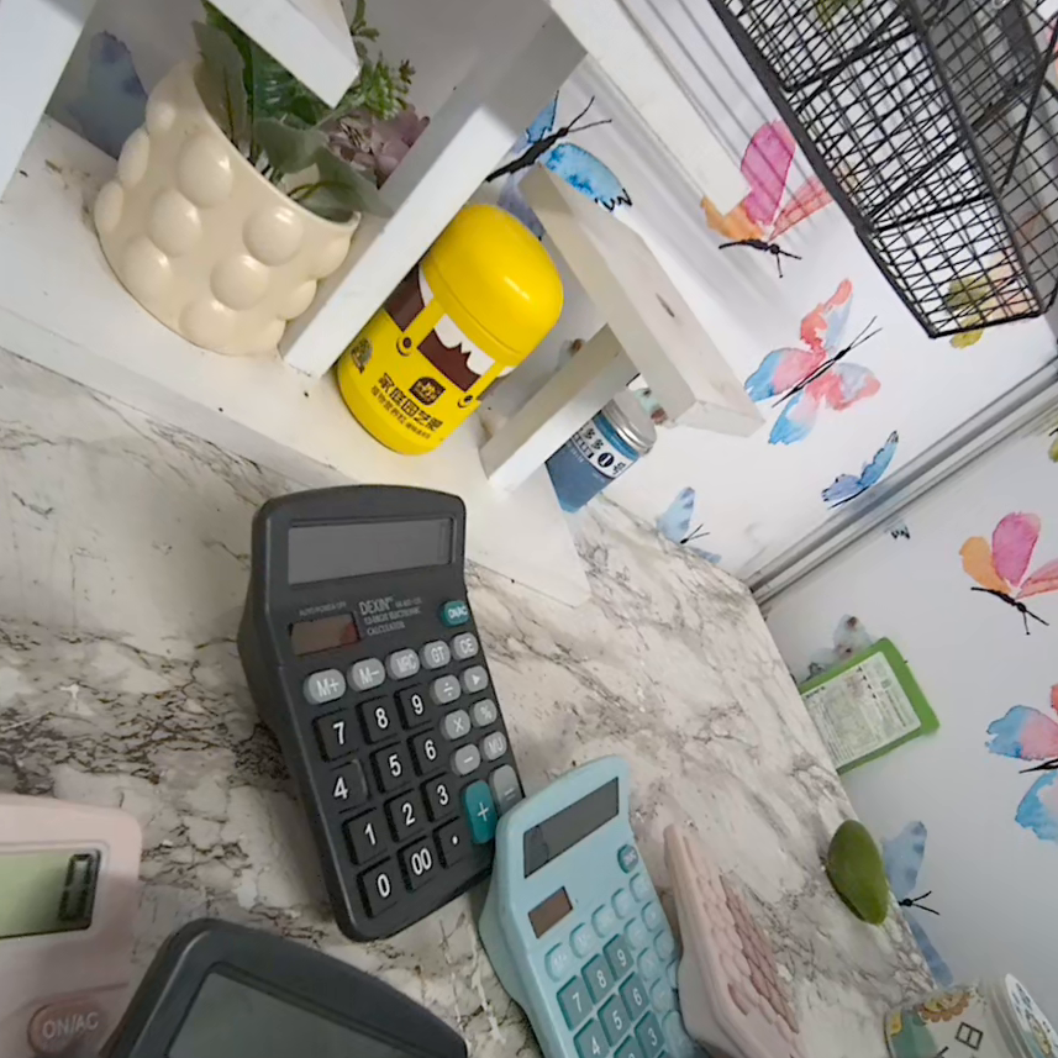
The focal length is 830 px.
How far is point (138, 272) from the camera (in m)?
0.360
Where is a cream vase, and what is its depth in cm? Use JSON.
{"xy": [219, 249], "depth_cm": 35.2}
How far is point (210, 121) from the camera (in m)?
0.327
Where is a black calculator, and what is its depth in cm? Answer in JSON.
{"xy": [359, 630], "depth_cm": 30.7}
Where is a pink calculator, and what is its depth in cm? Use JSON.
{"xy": [737, 1000], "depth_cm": 37.9}
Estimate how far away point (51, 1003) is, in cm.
19.7
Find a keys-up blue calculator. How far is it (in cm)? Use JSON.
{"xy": [573, 924], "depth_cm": 35.9}
